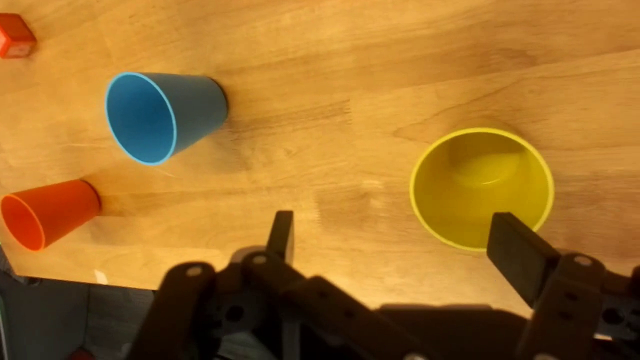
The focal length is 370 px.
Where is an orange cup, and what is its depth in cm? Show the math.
Position in the image: (45, 210)
Endpoints: (45, 186), (58, 239)
Apparent size = sqrt((58 - 45)**2 + (239 - 186)**2) = 55 px
Real size ~ 6.9 cm
Distance from the camera = focal length * real size / apparent size = 370 * 6.9 / 55 = 46.4 cm
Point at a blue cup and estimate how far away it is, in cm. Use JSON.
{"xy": [178, 116], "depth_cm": 29.0}
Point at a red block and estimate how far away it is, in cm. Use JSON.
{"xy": [16, 35], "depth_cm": 42.1}
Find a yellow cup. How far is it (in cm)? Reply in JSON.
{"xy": [481, 176], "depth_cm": 29.1}
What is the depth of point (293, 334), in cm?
9.7
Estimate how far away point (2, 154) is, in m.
0.554
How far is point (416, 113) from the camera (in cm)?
29.4
